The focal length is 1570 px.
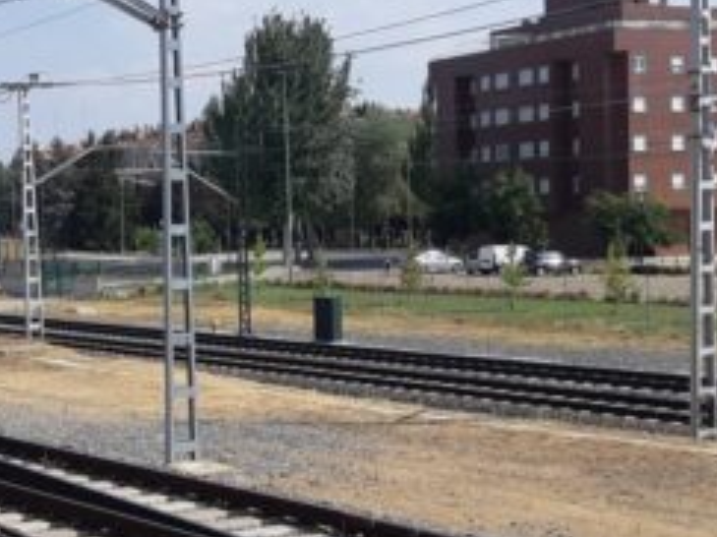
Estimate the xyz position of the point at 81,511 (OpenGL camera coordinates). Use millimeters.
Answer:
(-2636, -2324, -14691)

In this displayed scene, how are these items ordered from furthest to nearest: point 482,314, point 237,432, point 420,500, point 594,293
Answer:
point 594,293 > point 482,314 > point 237,432 > point 420,500

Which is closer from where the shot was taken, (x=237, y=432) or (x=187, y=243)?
(x=187, y=243)

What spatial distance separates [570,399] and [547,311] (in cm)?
2570

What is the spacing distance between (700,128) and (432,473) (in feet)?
20.6

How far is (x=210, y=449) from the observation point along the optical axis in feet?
66.9

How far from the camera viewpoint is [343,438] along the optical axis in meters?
21.9

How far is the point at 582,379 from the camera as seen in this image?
95.7 ft

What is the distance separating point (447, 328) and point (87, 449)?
25.8 meters

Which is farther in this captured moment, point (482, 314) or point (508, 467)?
point (482, 314)

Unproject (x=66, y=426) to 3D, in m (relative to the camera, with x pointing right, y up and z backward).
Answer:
(-4.47, -2.42, -23.65)

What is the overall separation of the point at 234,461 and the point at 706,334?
7.22 metres

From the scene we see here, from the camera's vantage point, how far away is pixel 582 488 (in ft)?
57.8

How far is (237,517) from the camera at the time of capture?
15.0 metres

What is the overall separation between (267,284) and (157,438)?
51.8m

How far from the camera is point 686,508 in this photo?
1637cm

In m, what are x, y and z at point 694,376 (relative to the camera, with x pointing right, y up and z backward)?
(4.40, -1.44, -21.38)

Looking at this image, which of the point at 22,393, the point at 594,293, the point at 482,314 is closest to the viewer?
the point at 22,393

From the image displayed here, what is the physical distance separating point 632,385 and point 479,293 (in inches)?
1308

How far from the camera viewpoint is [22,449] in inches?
774

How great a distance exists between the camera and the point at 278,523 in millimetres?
14740

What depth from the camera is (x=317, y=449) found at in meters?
20.5
